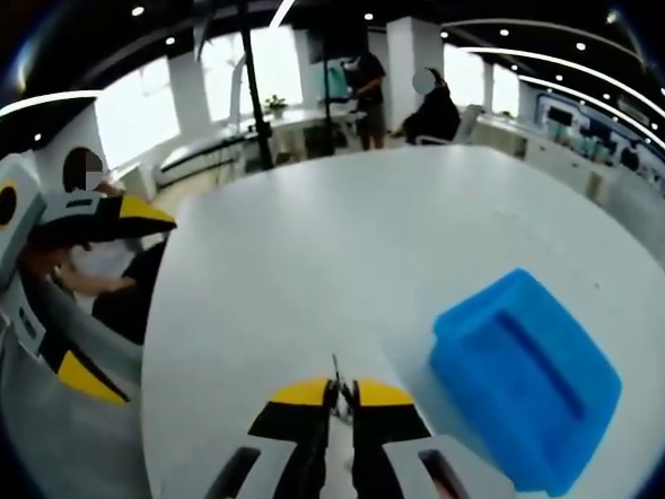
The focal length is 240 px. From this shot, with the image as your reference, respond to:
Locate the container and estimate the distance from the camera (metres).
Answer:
(526,375), 0.139 metres

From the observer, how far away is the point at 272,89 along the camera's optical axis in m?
3.066

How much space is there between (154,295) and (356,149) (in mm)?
2339

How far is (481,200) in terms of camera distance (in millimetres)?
407

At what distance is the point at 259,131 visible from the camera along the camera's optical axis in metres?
0.686

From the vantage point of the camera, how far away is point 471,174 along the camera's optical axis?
523 mm

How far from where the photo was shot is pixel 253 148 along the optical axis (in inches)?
73.61

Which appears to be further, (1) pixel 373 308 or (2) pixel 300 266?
(2) pixel 300 266

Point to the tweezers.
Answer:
(337, 379)

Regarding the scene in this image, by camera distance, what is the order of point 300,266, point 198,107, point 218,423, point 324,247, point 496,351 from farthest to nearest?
point 198,107, point 324,247, point 300,266, point 496,351, point 218,423

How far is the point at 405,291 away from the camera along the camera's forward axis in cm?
24.3

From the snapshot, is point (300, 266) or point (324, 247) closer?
point (300, 266)

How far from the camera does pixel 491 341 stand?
0.177 m

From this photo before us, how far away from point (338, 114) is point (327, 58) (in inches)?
23.61

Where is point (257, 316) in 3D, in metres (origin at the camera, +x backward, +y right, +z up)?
(-0.232, -0.077, -0.069)

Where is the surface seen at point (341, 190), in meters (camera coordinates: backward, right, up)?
(-0.462, 0.017, 0.117)

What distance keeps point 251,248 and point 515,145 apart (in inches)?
150.71

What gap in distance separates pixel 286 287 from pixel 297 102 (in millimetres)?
3942

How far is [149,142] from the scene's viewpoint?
8.800ft
